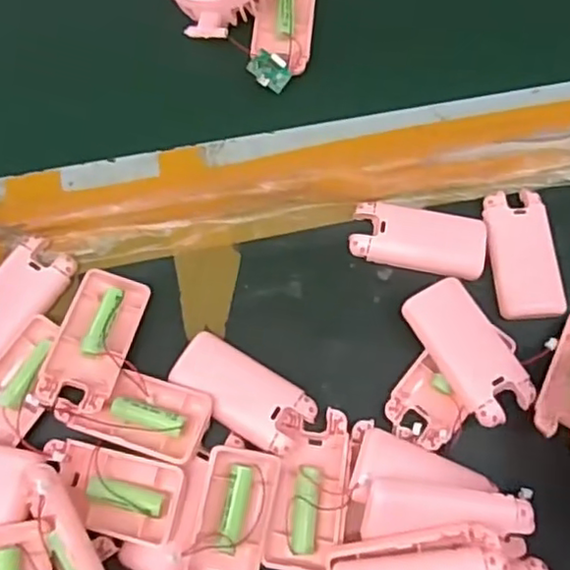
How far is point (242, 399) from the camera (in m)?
0.41
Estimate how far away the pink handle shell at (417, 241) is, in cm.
47.1
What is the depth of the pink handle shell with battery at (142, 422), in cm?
40.9
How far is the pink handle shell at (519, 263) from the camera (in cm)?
46.6
